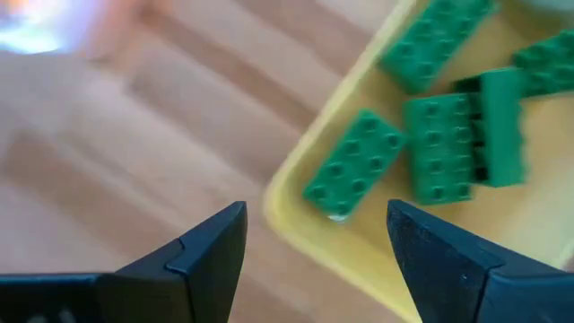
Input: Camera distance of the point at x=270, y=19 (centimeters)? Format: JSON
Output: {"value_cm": 18.6}
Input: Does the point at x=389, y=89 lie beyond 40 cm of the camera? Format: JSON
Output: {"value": false}
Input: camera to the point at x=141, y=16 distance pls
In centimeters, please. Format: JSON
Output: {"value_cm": 18.4}
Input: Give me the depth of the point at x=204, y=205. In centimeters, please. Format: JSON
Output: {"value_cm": 19.4}
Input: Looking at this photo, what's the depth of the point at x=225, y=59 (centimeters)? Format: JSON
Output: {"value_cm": 18.7}
